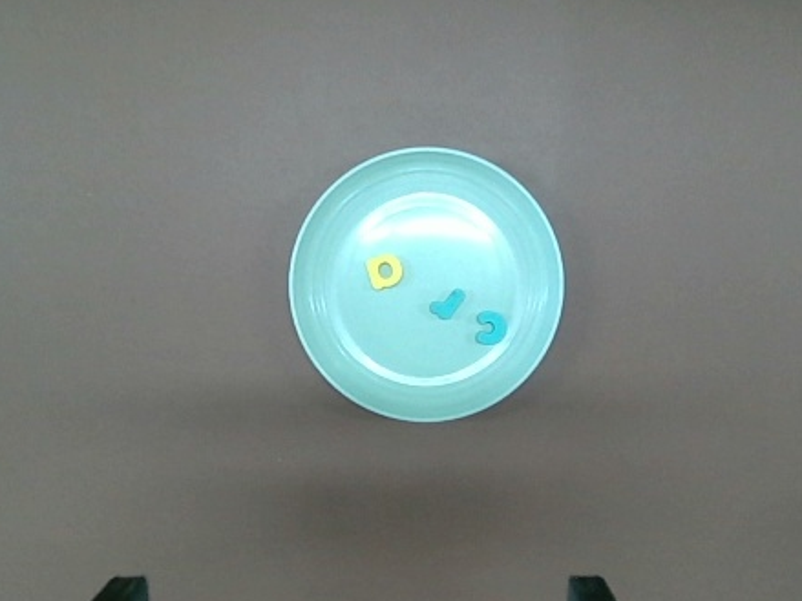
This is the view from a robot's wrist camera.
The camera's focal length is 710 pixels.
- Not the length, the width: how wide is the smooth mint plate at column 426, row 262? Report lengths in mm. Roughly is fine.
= 196
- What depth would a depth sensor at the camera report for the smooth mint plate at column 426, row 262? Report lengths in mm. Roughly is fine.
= 527
